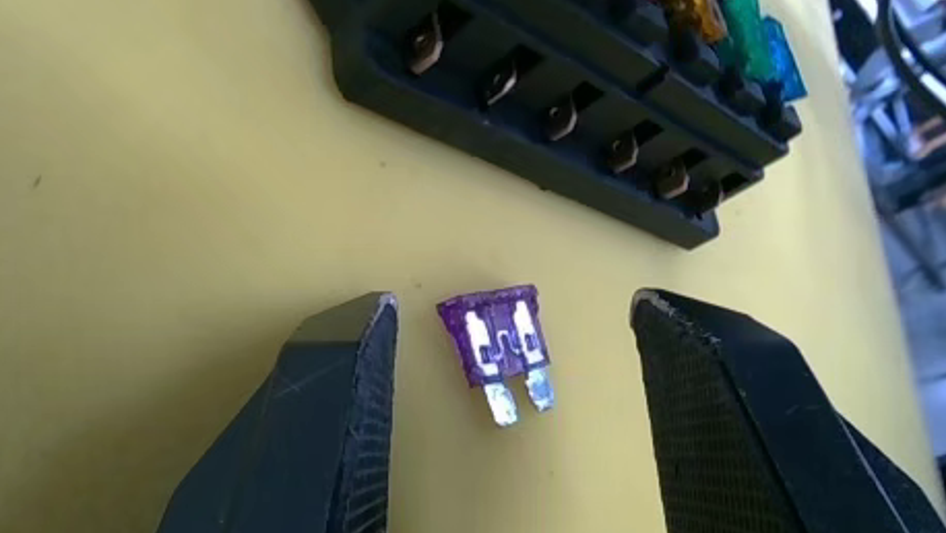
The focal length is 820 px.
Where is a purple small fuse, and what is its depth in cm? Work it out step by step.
Position in the image: (494, 329)
Edges: (485, 292), (510, 422)
Span in the image = √((510 − 485)² + (422 − 292)²) = 132 px
Real span ≈ 2.0 cm
Depth = focal length × real span / span in the image = 820 × 2.0 / 132 = 12.4 cm
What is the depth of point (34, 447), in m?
0.076
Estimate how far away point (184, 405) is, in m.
0.087
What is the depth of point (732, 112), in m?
0.163
